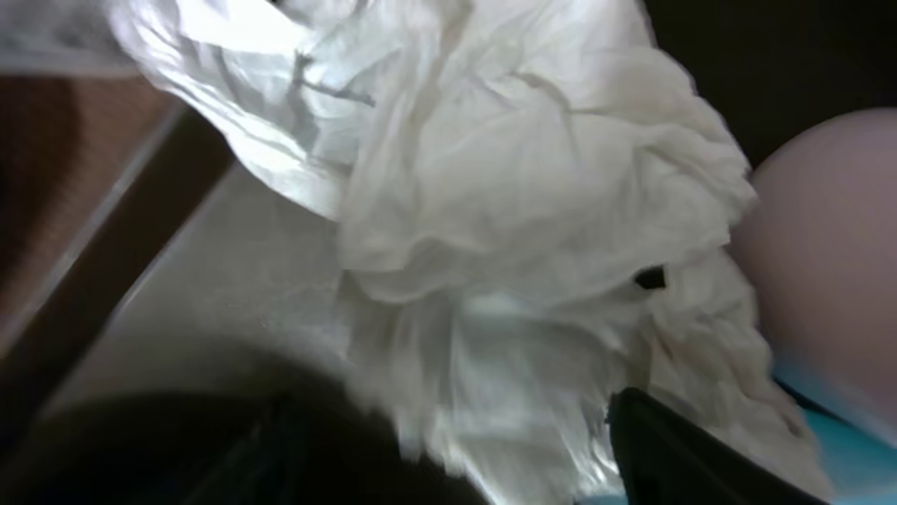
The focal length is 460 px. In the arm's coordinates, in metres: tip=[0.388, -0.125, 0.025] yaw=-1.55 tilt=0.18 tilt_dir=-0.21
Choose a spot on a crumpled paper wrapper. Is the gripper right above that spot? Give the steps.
Crumpled paper wrapper: pixel (489, 211)
Going straight down, the gripper lands at: (444, 363)
Offset right in the picture ~ 0.010 m
Offset up in the picture ~ 0.040 m
Picture right, in the arm's axes = (cos(yaw), sin(yaw)) = (cos(-1.55), sin(-1.55)) = (0.021, -1.000)
Picture up, in the arm's axes = (-sin(yaw), cos(yaw)) = (1.000, 0.021)
Move = offset right * picture right + offset up * picture up = 0.010 * (0.021, -1.000) + 0.040 * (1.000, 0.021) = (0.040, -0.009) m
New position = tip + move = (0.388, -0.125) + (0.040, -0.009) = (0.428, -0.134) m
Distance to move = sqrt(0.040**2 + (-0.009)**2) = 0.041 m
Lined up (within 0.02 m)? 0.041 >= 0.02, so no
